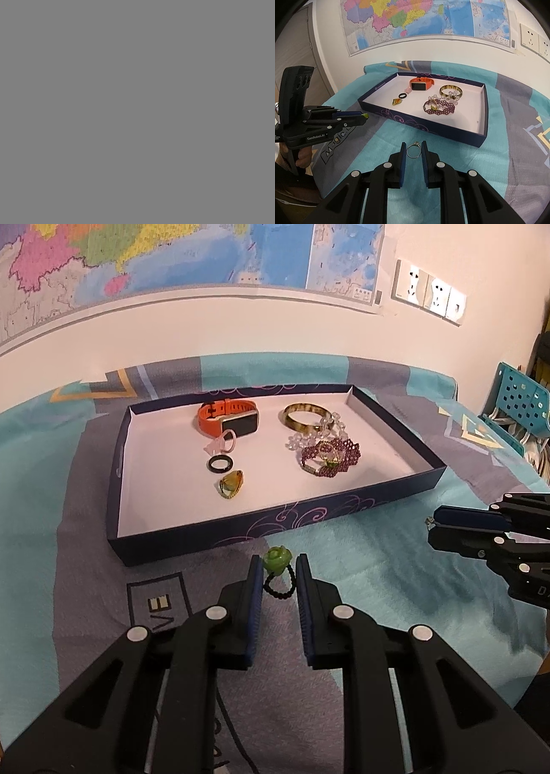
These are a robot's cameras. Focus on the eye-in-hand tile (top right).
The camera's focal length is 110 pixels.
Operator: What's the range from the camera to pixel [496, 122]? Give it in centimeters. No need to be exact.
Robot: Roughly 17cm
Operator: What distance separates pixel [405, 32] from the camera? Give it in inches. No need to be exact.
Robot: Roughly 13in
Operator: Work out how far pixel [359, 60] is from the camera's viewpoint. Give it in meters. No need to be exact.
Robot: Roughly 0.56m
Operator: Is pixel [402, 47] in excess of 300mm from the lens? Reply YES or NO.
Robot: YES
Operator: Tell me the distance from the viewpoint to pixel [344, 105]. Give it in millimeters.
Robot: Roughly 311mm
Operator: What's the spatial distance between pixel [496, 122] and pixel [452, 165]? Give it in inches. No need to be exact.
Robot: Roughly 5in
